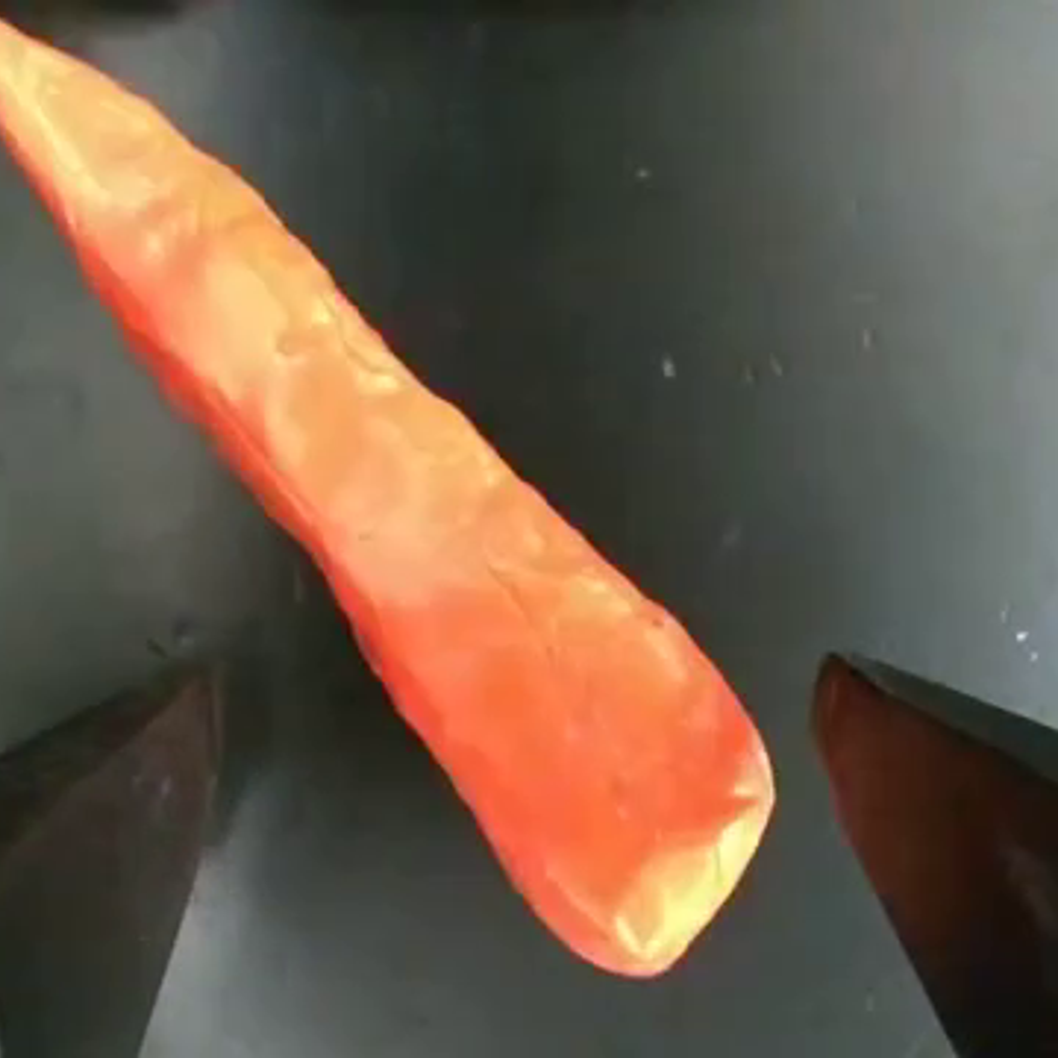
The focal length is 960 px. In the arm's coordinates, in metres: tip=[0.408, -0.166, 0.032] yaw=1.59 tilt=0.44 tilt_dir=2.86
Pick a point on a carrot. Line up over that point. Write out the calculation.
Carrot: at (368, 530)
Where the gripper would land: (537, 693)
Error right in the image ~ -0.020 m
Error up in the image ~ 0.019 m
Image right, in the arm's axes = (cos(yaw), sin(yaw)) = (cos(1.59), sin(1.59)) = (-0.019, 1.000)
Image up, in the arm's axes = (-sin(yaw), cos(yaw)) = (-1.000, -0.019)
Move = error right * image right + error up * image up = -0.020 * (-0.019, 1.000) + 0.019 * (-1.000, -0.019) = (-0.019, -0.020) m
Target = tip + move = (0.408, -0.166) + (-0.019, -0.020) = (0.389, -0.186) m
Length of the move = sqrt((-0.019)**2 + (-0.020)**2) = 0.028 m
Lined up before moving (within 0.02 m)? 0.028 >= 0.02, so no
